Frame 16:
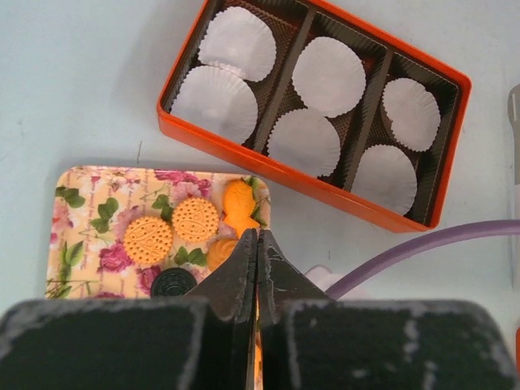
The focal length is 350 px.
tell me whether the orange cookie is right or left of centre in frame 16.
Left.

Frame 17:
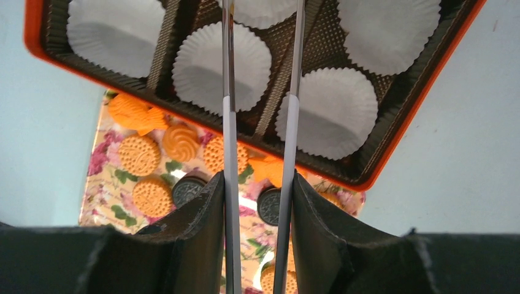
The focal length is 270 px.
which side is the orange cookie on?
Left.

